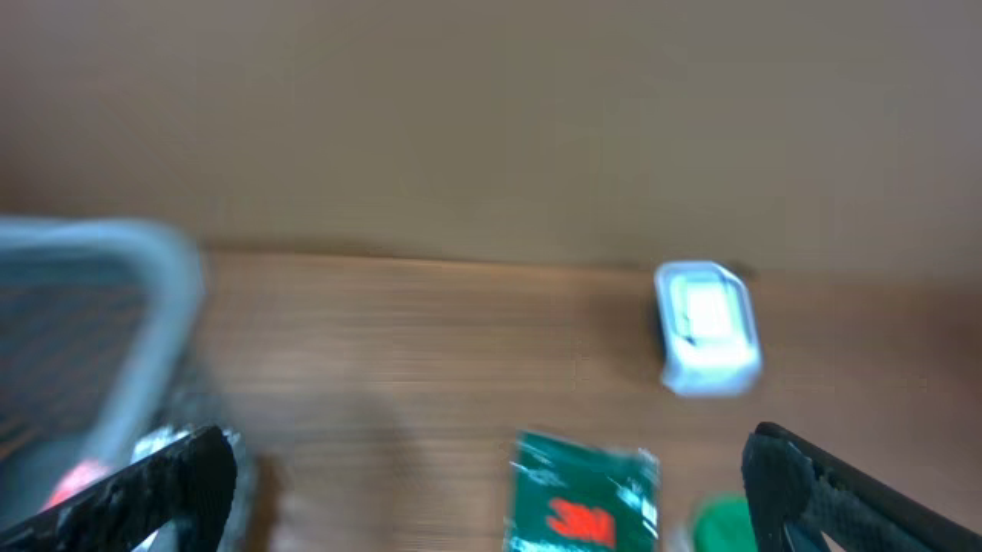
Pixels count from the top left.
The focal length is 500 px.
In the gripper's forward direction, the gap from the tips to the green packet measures 0.254 metres.
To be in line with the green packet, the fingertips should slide 0.088 metres right.
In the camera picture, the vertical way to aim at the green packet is down.
